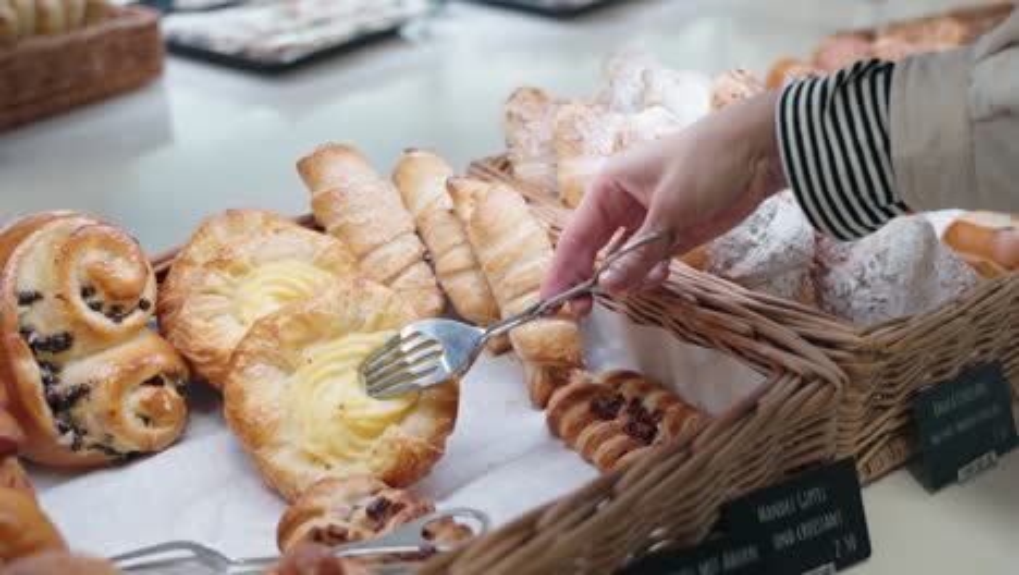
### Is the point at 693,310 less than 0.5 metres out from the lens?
nope

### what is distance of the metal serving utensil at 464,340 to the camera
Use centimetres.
approximately 97.1 centimetres

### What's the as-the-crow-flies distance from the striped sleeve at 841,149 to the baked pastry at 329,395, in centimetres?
approximately 29.3 centimetres

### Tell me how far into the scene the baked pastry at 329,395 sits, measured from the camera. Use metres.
approximately 0.945 metres

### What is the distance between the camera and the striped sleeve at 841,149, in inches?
approximately 35.2 inches

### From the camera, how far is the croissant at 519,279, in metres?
approximately 1.025 metres

